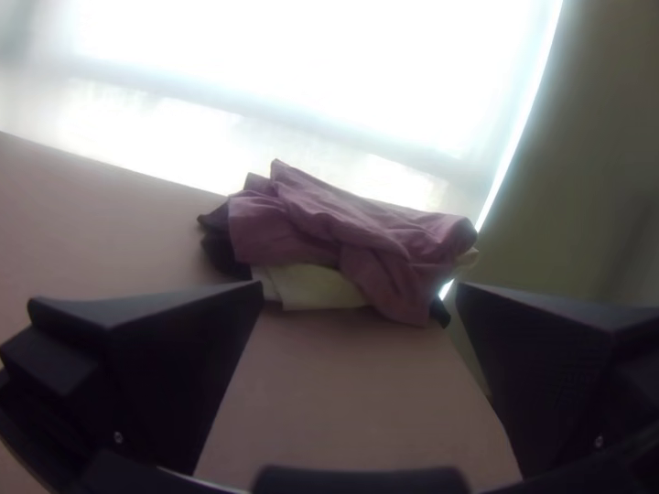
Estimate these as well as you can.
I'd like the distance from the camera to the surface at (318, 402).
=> 23.2 cm.
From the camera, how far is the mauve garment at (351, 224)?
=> About 33.0 cm from the camera.
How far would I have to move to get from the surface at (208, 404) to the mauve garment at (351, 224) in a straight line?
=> Close to 27.2 cm.
